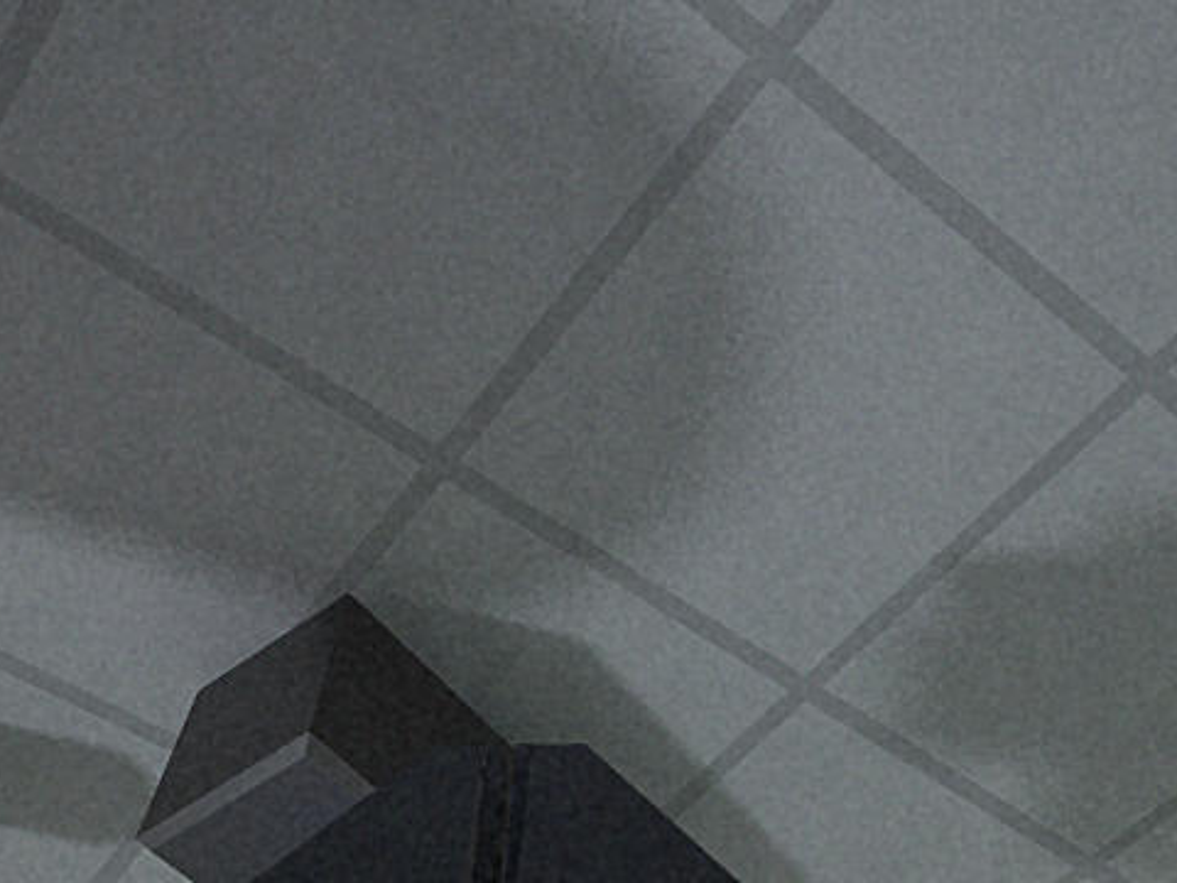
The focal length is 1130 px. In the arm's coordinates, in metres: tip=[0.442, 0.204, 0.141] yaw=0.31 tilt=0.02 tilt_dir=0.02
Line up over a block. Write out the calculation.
Block: at (300, 744)
Where the gripper would land: (531, 462)
Gap right in the image ≈ -0.023 m
Gap up in the image ≈ -0.017 m
Image right, in the arm's axes = (cos(yaw), sin(yaw)) = (cos(0.31), sin(0.31)) = (0.952, 0.305)
Image up, in the arm's axes = (-sin(yaw), cos(yaw)) = (-0.305, 0.952)
Move = gap right × image right + gap up × image up = -0.023 × (0.952, 0.305) + (-0.017) × (-0.305, 0.952) = (-0.017, -0.023) m
Target = tip + move = (0.442, 0.204) + (-0.017, -0.023) = (0.425, 0.181) m
Distance to move = √((-0.017)² + (-0.023)²) = 0.029 m
Lined up already (within 0.02 m)? 0.029 ≥ 0.02, so no
